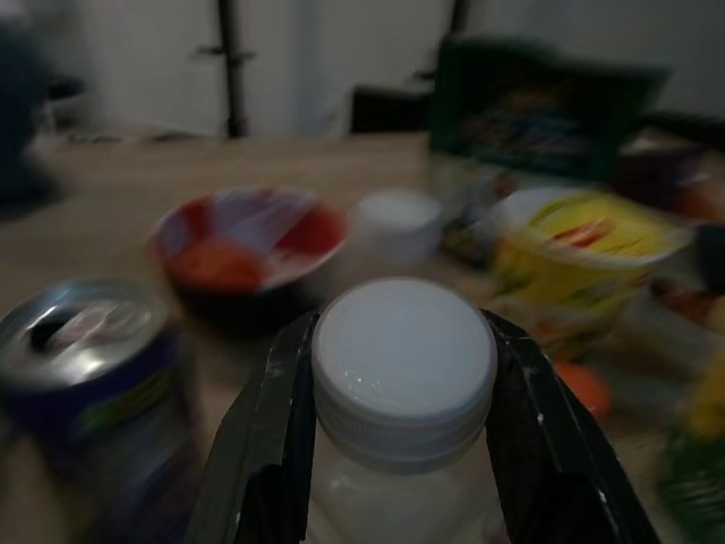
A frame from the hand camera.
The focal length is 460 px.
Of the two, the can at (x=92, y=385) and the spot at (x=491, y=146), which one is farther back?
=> The spot at (x=491, y=146), I'd say.
